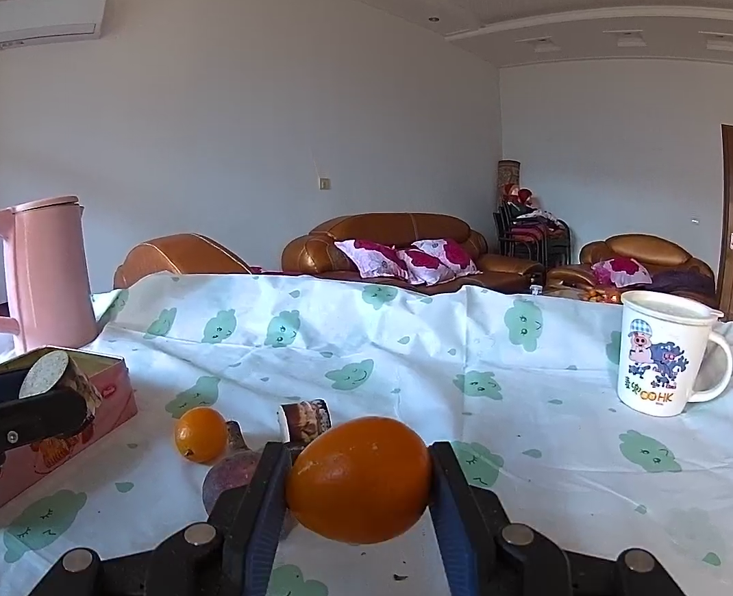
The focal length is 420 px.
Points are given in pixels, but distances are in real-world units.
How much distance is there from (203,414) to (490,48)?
481.2cm

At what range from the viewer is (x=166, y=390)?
0.359m

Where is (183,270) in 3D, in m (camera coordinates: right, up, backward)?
(-0.643, 0.109, -1.388)

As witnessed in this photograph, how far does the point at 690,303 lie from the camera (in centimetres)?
32.4

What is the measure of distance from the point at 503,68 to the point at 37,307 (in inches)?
208.44

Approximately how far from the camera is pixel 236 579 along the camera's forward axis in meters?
0.059

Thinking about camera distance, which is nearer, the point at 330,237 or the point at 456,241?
the point at 330,237

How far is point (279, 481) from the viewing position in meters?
0.094

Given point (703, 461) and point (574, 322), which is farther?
point (574, 322)

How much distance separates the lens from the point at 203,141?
248.3cm

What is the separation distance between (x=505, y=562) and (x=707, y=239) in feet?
14.396

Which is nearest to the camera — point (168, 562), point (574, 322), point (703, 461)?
point (168, 562)

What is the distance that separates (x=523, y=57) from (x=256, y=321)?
15.857ft

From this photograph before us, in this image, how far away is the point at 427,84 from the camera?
12.167ft

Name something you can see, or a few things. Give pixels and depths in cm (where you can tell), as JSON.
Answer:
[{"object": "mandarin", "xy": [201, 433], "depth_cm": 24.6}, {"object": "tin", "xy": [103, 393]}]

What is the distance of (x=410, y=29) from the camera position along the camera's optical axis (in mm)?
3474

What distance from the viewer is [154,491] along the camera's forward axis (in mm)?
215

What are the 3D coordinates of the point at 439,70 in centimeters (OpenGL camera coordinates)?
(74.4, 233.5, -379.9)
